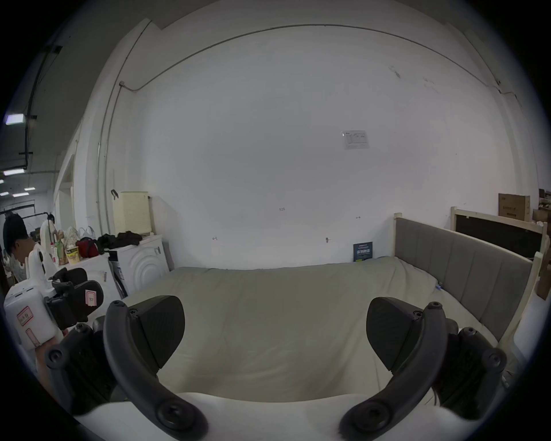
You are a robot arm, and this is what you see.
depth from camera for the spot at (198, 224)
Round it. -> The depth is 146 cm.
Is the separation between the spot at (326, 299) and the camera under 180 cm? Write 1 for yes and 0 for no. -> 1
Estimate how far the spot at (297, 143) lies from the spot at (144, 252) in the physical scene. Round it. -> Just about 166 cm.
